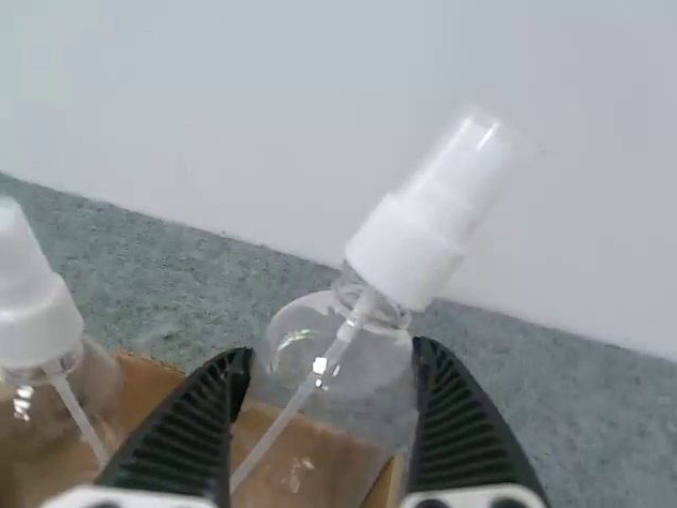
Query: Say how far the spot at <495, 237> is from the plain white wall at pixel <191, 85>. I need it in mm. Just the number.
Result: 221
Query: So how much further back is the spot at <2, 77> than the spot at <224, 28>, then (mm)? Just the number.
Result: 53
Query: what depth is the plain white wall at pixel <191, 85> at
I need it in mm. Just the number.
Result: 313
